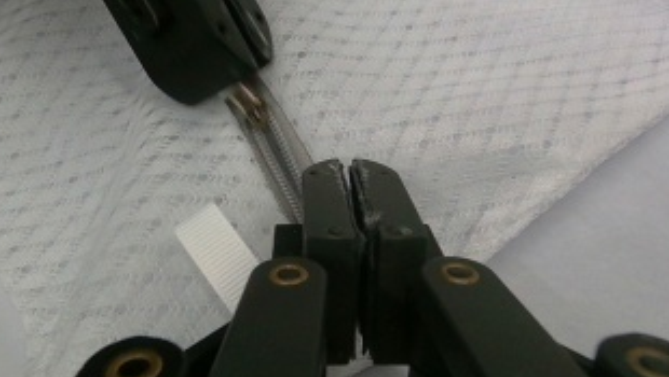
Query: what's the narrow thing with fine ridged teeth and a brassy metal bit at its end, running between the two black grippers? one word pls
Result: Zipper
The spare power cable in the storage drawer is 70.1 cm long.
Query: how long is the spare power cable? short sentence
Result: The spare power cable is 70.1 cm long.
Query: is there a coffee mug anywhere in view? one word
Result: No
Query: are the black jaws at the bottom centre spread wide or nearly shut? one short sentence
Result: They're nearly shut, with just a thin gap between them.
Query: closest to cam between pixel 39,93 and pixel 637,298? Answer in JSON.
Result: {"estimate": "pixel 637,298"}
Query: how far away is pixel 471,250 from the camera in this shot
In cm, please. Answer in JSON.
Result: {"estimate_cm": 9.7}
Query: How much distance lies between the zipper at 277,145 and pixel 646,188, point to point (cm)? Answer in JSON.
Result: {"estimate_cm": 9.0}
